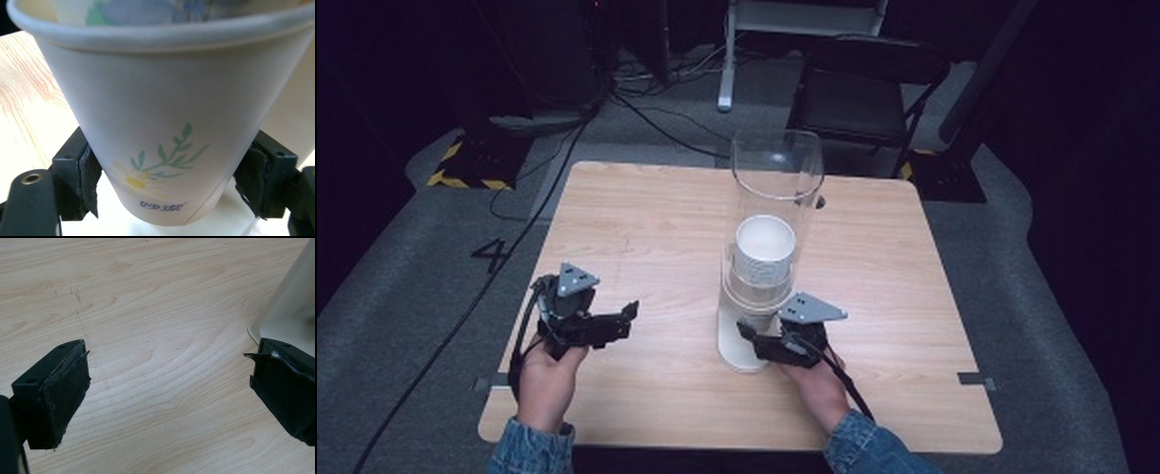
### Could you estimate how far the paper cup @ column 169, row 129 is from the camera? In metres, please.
Approx. 0.046 m.

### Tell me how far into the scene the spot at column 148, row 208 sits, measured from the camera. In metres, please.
Approx. 0.075 m.

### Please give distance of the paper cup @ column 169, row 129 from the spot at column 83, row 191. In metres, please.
Approx. 0.043 m.

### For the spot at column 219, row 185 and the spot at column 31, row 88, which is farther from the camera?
The spot at column 31, row 88.

